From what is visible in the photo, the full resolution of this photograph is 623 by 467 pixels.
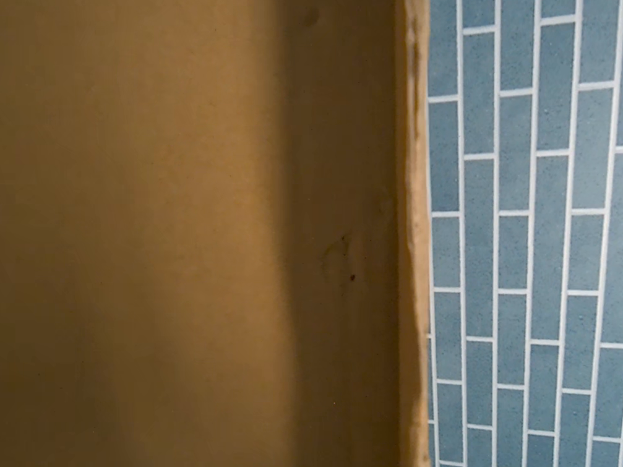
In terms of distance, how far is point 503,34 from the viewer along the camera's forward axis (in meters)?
0.444

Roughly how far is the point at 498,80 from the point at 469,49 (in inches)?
1.81

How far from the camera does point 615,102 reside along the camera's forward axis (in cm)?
40.2

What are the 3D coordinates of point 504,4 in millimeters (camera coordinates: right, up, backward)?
(209, 230, -439)

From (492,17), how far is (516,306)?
1.028ft

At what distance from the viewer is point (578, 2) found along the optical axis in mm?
406

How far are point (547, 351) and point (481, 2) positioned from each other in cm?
39.1

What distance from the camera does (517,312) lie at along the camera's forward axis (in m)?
0.482

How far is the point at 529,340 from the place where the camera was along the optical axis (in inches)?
18.90

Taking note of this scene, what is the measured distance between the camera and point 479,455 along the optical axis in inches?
21.17

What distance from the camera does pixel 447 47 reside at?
472 millimetres

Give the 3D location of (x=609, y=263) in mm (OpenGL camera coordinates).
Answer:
(346, -31, -425)

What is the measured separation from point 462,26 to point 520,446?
0.505 m

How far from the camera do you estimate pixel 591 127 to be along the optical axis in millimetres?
415

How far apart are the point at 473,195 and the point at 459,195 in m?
0.017

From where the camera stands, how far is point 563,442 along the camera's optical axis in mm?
482

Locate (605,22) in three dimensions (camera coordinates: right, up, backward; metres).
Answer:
(0.303, 0.205, -0.397)
